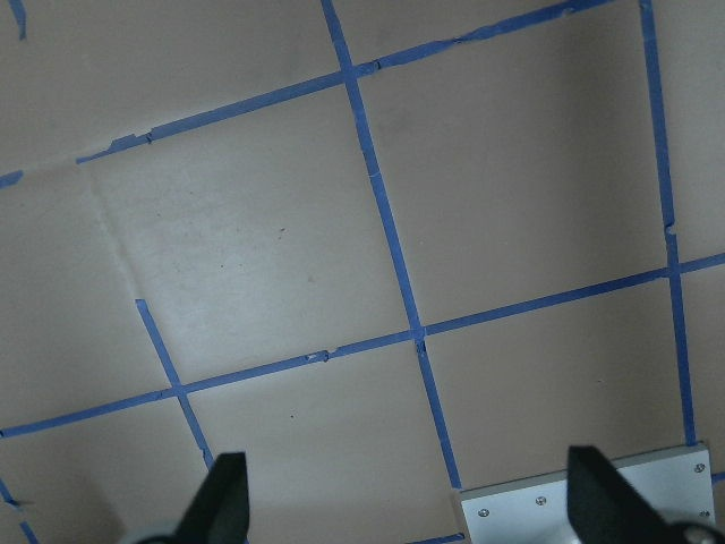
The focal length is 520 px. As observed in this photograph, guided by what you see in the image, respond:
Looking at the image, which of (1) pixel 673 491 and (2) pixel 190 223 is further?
(1) pixel 673 491

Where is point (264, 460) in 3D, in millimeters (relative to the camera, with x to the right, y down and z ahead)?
(-111, 203, 554)

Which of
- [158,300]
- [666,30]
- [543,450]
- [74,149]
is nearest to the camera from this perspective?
[666,30]

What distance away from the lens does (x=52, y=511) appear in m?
0.58

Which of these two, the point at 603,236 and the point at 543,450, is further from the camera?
the point at 543,450

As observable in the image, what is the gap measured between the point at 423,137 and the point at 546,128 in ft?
0.34

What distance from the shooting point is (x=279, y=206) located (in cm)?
46.7

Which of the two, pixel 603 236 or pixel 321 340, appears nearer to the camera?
pixel 603 236

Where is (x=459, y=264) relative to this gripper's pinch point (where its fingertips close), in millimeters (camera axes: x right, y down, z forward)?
(72, -64, 321)

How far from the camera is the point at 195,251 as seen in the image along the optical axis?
482mm

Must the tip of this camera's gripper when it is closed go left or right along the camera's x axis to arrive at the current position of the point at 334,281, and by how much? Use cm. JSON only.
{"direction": "left", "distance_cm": 4.3}

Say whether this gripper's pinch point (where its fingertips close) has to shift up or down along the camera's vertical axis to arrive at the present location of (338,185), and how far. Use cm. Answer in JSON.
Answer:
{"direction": "up", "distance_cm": 13.3}

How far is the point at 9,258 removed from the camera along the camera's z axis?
0.49 meters

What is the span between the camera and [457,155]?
44.9 centimetres

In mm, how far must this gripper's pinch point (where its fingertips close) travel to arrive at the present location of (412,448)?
407

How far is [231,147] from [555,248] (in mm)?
301

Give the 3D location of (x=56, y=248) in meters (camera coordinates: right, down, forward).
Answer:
(-0.291, -0.018, 0.486)

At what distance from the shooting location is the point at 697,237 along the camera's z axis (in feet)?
1.53

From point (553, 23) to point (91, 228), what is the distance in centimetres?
43.5

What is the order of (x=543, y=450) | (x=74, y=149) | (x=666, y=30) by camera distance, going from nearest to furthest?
(x=666, y=30) < (x=74, y=149) < (x=543, y=450)

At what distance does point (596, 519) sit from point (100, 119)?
0.47 m

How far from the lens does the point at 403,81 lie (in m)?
0.43

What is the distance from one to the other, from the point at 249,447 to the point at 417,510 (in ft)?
0.64

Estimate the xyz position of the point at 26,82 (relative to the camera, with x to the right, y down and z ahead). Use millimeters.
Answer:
(-289, -157, 439)

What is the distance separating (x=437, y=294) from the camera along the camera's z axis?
0.49 m

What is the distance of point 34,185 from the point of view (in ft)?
1.53

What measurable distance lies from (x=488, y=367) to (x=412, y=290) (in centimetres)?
11.0
